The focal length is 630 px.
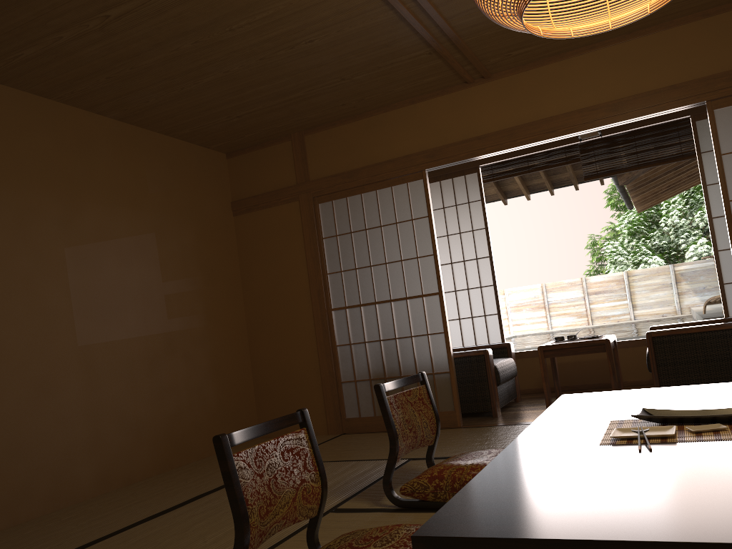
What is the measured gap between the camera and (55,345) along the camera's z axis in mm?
3785

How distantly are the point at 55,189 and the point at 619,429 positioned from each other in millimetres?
3519

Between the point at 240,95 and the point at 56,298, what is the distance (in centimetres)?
179

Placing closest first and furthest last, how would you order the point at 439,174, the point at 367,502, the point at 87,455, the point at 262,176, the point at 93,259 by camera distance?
the point at 367,502, the point at 87,455, the point at 93,259, the point at 262,176, the point at 439,174

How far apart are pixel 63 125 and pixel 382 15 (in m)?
2.17

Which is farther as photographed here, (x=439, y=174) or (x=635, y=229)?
(x=635, y=229)

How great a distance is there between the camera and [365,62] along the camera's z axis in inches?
161

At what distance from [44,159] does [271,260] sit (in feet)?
6.45

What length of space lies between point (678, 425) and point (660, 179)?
7270 millimetres

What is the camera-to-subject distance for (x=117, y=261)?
14.1 feet

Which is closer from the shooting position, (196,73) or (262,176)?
(196,73)

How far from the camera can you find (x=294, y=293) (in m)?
5.28

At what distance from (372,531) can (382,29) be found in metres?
2.81

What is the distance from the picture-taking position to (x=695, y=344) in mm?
4298

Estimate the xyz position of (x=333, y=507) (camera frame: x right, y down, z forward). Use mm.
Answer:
(-150, 1015, 2925)

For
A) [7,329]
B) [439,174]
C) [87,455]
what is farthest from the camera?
[439,174]

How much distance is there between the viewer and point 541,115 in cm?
441

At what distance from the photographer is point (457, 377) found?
5.03m

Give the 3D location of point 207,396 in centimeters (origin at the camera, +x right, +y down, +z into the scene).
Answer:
(-123, 85, 492)

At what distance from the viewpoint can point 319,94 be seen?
4.52 meters

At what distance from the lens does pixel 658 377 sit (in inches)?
173

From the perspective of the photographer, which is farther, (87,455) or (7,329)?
(87,455)

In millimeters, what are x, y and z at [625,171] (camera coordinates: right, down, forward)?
(2375, -1053, 5792)
